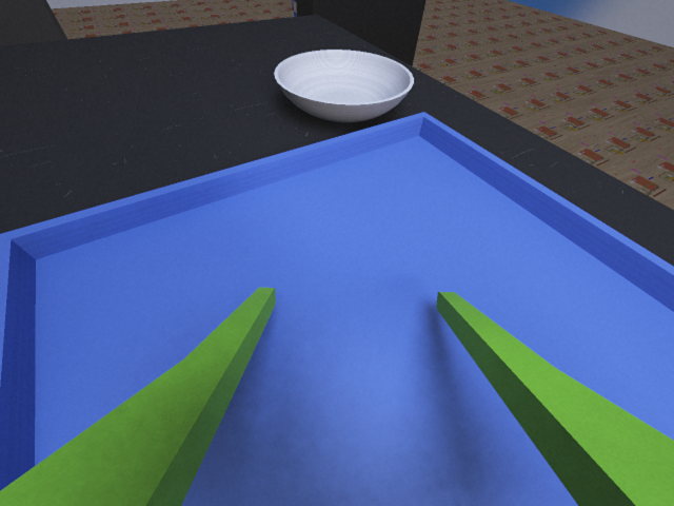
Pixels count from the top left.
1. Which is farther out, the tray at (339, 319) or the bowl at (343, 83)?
The bowl is the more distant one.
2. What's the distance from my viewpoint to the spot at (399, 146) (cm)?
It's about 24.6 cm away.
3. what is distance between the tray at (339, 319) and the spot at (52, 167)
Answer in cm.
approx 23.7 cm
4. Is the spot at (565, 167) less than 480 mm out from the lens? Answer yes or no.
Yes
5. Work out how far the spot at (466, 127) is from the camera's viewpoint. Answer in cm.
Close to 27.7 cm.
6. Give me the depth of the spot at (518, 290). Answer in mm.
The depth is 159 mm.
